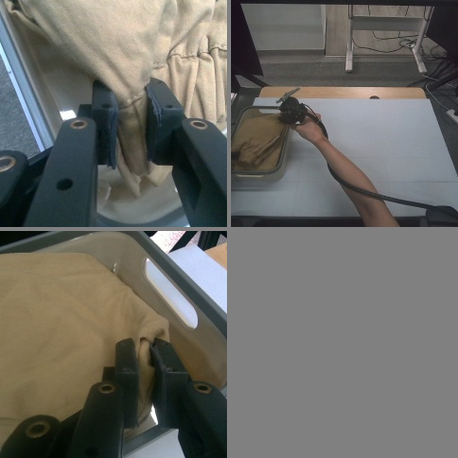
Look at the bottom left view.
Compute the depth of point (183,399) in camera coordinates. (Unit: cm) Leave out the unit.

6.8

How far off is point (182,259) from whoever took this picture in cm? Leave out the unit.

28.3

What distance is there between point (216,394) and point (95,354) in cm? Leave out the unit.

12.3

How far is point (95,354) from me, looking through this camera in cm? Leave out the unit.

17.8

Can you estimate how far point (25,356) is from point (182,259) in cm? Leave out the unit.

23.9

